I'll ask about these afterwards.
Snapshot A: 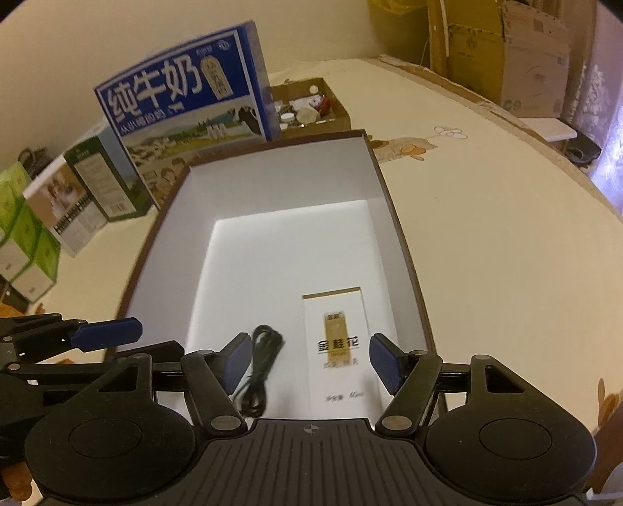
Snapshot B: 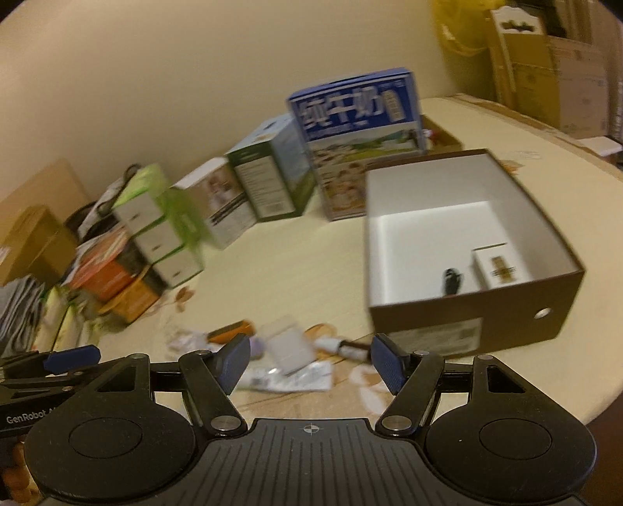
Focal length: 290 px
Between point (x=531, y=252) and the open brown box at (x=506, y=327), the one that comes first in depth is the open brown box at (x=506, y=327).
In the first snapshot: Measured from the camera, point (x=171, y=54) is 24.7 centimeters away.
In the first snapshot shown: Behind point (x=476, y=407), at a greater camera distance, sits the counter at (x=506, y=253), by 27.3 centimeters.
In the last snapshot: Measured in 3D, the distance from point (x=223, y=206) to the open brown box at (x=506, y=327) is 62.1 centimeters.
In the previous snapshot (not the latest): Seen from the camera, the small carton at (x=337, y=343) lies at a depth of 25.6 centimeters.
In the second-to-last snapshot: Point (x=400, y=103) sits 64.1 centimeters from the camera.
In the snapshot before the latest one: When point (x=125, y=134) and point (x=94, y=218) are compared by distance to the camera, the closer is point (x=125, y=134).
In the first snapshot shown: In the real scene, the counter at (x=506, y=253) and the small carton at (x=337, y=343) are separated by 26.8 centimeters, point to point.
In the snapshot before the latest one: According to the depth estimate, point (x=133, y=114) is 30.2 centimeters from the camera.
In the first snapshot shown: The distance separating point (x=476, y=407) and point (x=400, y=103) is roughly 77.0 centimeters.
